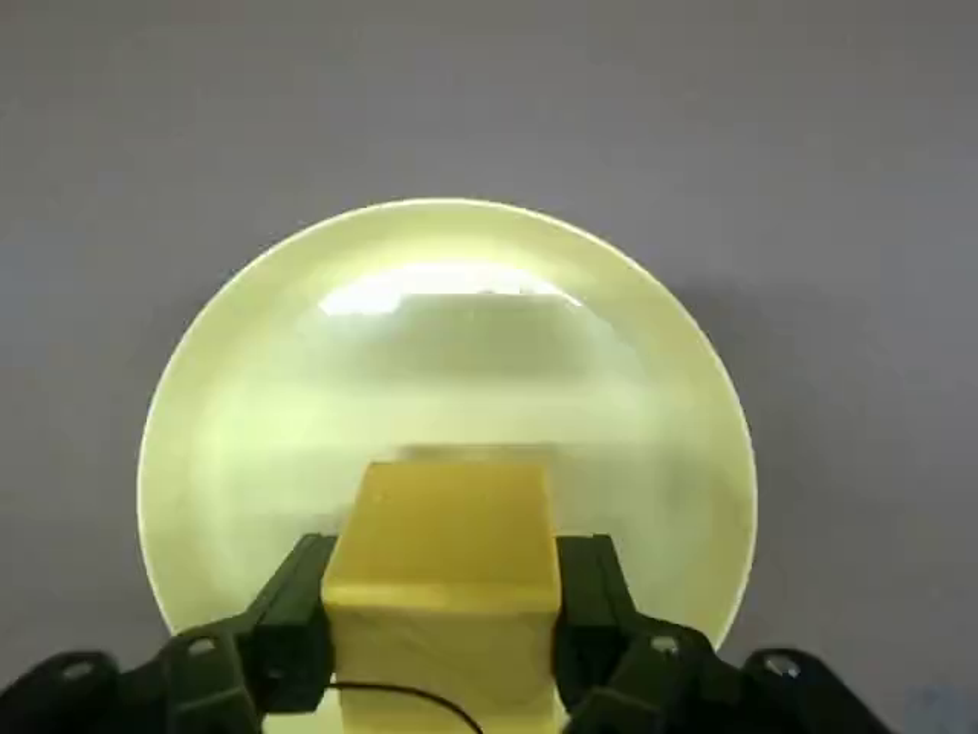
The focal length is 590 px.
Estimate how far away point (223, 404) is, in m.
0.186
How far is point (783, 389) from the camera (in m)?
0.190
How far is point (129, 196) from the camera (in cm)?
18.6
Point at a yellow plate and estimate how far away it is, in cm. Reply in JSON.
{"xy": [425, 328], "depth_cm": 18.6}
